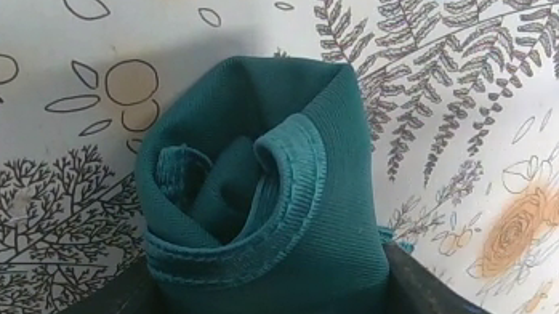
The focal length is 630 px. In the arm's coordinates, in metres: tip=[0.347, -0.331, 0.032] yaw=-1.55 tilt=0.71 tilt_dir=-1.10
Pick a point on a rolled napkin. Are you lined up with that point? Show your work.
Rolled napkin: at (265, 271)
Spot straight below the gripper: (278, 256)
Offset right in the image ≈ -0.018 m
Offset up in the image ≈ 0.018 m (as if seen from straight overhead; perspective puts the point's pixel below the landing spot)
Image right, in the arm's axes = (cos(yaw), sin(yaw)) = (cos(-1.55), sin(-1.55)) = (0.021, -1.000)
Image up, in the arm's axes = (-sin(yaw), cos(yaw)) = (1.000, 0.021)
Move = offset right · image right + offset up · image up = -0.018 · (0.021, -1.000) + 0.018 · (1.000, 0.021) = (0.018, 0.018) m
Goal = tip + move = (0.347, -0.331) + (0.018, 0.018) = (0.365, -0.313) m
Distance to move = √(0.018² + 0.018²) = 0.025 m
Lined up (within 0.02 m)? 0.025 ≥ 0.02, so no
